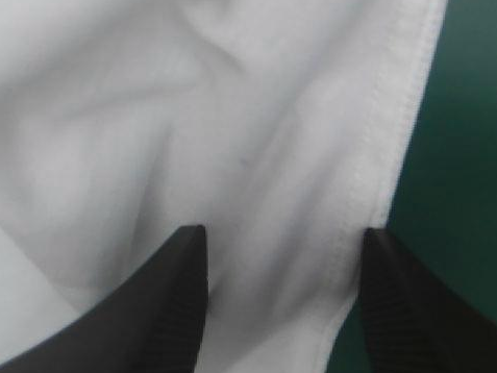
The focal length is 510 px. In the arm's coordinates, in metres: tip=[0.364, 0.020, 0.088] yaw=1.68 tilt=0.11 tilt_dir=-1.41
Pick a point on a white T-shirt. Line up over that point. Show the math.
White T-shirt: at (165, 67)
Spot straight below the gripper: (287, 242)
Offset right in the image ≈ -0.032 m
Offset up in the image ≈ 0.043 m
Image right, in the arm's axes = (cos(yaw), sin(yaw)) = (cos(1.68), sin(1.68)) = (-0.109, 0.994)
Image up, in the arm's axes = (-sin(yaw), cos(yaw)) = (-0.994, -0.109)
Move = offset right × image right + offset up × image up = -0.032 × (-0.109, 0.994) + 0.043 × (-0.994, -0.109) = (-0.039, -0.036) m
New position = tip + move = (0.364, 0.020) + (-0.039, -0.036) = (0.325, -0.016) m
Length of the move = √((-0.039)² + (-0.036)²) = 0.053 m
Lined up already (within 0.02 m)? 0.053 ≥ 0.02, so no
